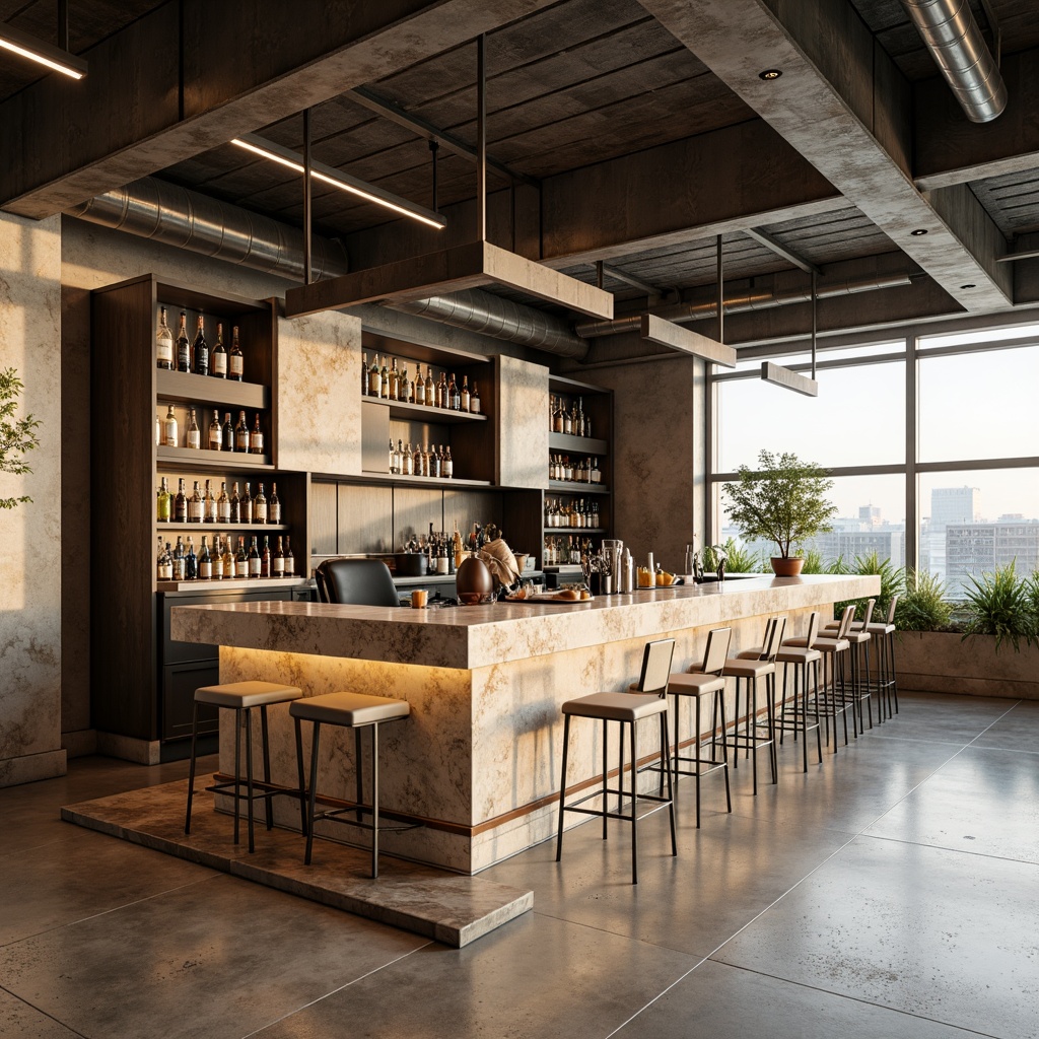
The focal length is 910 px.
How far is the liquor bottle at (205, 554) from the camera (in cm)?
620.7
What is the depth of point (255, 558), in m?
6.41
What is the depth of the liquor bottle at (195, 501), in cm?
613.3
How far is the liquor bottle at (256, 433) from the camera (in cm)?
635.2
